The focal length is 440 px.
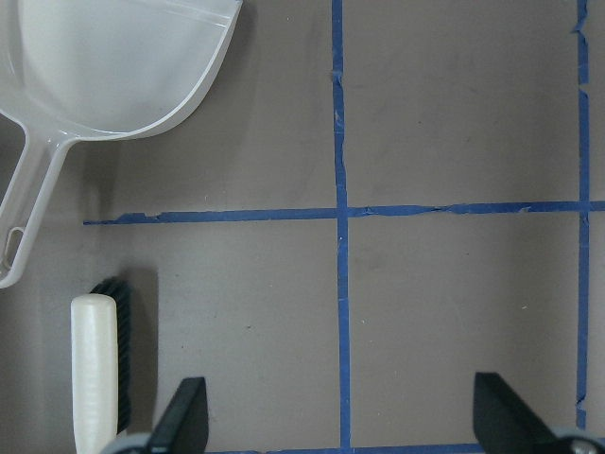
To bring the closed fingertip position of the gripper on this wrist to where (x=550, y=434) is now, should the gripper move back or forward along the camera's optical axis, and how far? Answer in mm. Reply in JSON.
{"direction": "back", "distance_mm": 48}

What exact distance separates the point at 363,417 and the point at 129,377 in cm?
23.4

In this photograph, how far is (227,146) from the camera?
1.385 feet

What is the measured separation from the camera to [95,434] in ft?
1.245

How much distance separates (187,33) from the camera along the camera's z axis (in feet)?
1.363

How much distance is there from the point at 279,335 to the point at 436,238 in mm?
180

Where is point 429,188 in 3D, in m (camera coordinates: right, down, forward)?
(0.121, -0.037, 0.426)

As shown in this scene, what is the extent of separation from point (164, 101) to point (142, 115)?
25mm

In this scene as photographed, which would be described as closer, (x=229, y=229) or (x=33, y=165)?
(x=33, y=165)

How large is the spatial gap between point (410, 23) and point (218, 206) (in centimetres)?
25.3

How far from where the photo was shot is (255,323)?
1.414 feet

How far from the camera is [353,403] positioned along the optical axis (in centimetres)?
43.6

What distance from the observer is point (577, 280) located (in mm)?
432

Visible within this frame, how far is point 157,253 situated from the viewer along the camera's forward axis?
0.427m

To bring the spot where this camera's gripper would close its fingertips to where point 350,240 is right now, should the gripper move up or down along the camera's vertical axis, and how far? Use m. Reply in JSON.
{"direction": "up", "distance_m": 0.044}

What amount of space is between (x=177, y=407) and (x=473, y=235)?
1.202ft

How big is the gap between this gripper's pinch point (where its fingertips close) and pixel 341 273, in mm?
270

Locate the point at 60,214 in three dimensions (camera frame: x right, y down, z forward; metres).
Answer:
(-0.236, -0.012, 0.424)

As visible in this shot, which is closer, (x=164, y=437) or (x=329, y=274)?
(x=164, y=437)

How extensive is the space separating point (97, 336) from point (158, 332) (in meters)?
0.067

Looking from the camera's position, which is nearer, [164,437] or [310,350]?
[164,437]

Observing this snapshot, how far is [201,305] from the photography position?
43.0cm

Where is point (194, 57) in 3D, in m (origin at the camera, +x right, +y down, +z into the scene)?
(-0.105, -0.161, 0.417)

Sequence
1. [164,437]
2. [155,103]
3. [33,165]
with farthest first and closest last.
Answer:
[155,103]
[33,165]
[164,437]

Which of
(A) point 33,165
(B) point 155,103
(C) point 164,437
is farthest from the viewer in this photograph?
(B) point 155,103

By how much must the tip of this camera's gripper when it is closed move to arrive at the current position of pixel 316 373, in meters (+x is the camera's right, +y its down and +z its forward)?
(0.000, 0.087, 0.274)

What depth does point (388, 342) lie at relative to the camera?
433 millimetres
